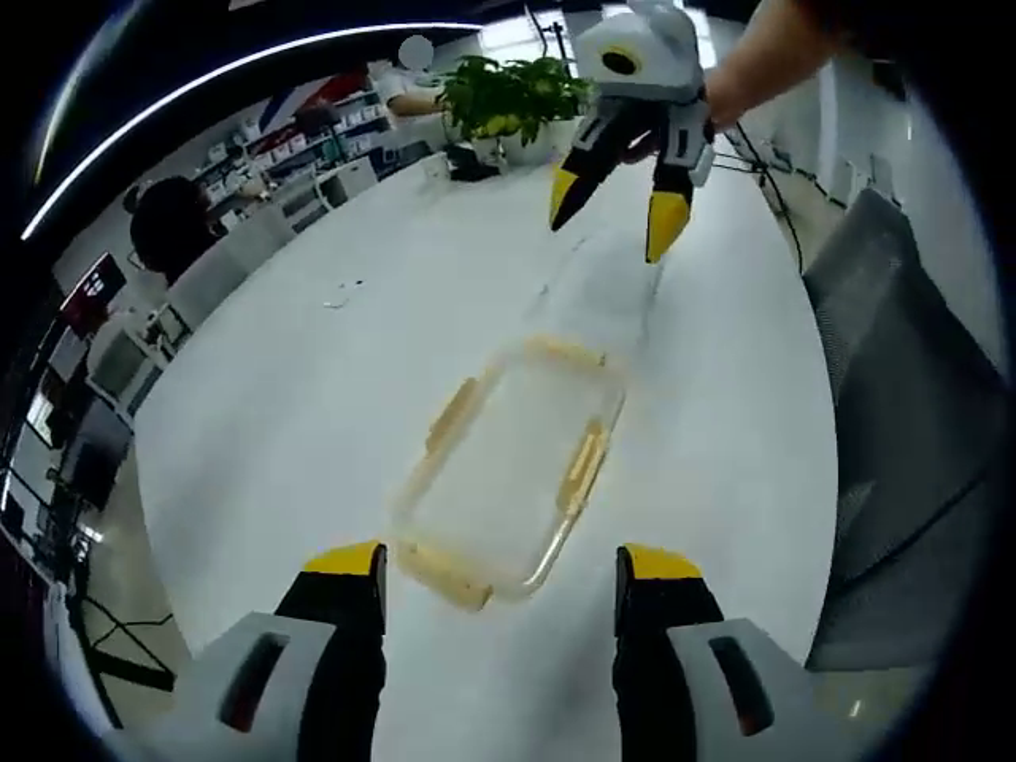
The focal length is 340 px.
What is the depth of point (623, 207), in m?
0.440
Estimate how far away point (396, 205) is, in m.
0.679
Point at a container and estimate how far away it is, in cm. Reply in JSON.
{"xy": [484, 515], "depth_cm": 20.3}
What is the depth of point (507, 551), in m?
0.186
